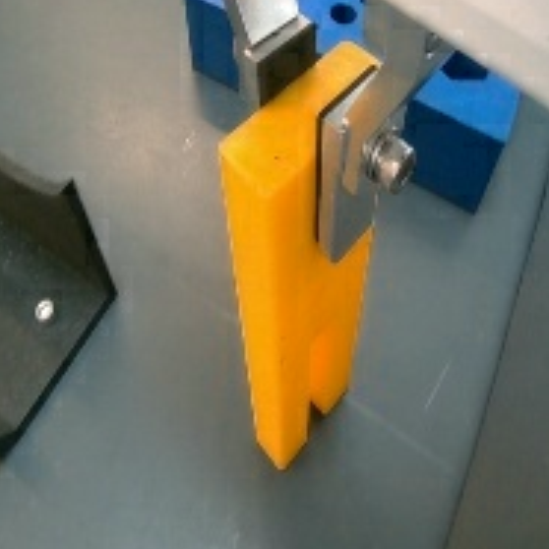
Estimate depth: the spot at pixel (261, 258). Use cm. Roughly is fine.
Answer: 15 centimetres
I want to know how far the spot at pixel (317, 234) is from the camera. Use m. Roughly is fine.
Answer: 0.15 metres
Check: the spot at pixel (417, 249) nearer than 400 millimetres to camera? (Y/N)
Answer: Y
